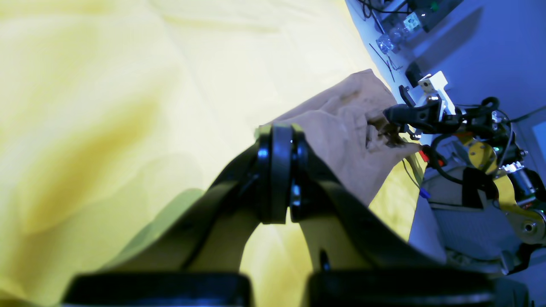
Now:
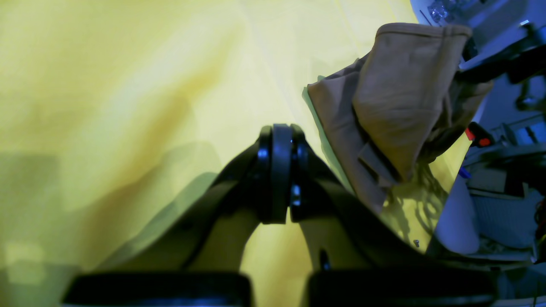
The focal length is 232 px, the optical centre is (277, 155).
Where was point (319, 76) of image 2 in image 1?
[271, 118]
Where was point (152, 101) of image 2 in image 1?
[43, 173]
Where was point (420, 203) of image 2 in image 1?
hidden
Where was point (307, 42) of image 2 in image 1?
[257, 82]
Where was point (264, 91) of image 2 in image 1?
[204, 142]
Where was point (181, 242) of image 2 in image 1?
on the gripper
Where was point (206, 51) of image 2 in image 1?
[128, 102]
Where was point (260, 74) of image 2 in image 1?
[200, 123]
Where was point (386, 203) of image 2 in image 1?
hidden
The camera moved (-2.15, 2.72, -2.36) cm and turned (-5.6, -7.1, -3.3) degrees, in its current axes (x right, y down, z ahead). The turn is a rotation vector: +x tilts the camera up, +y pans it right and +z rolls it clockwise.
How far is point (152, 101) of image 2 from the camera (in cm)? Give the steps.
In image 1: (43, 173)
Lens distortion: small
With the camera's turn undone = (43, 173) rotated by (5.6, 7.1, 3.3) degrees = (95, 138)
Disparity in x = 95 − 152 = -57 px
Pixels from centre = 95 − 277 = -182 px
Depth = (focal length × move right − pixels from centre × move ahead) / disparity = (232 × (-2.15) − (-182) × (-2.36)) / (-57) = (-498.8 − 429.52) / (-57) = -928.32 / (-57) = 16.3 cm
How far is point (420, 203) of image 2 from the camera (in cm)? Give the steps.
In image 1: hidden, so can't triangulate
Depth by eye ≈ 32.9 cm
